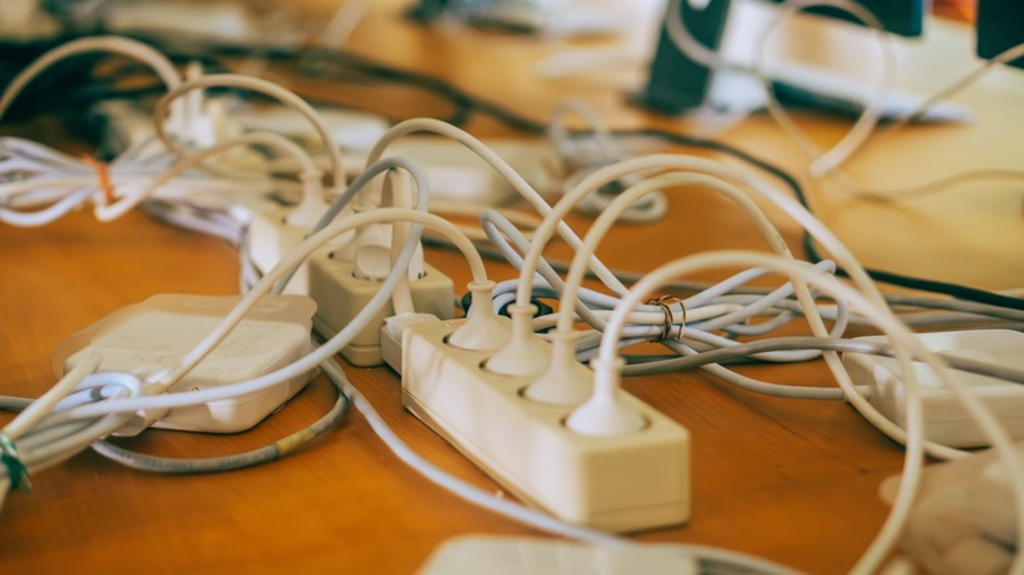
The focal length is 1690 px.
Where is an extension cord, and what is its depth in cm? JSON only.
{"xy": [544, 439], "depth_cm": 79.9}
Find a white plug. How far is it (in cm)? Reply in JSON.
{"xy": [605, 404], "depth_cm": 79.5}
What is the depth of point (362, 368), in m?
1.00
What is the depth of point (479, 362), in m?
0.88
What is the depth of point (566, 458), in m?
0.78
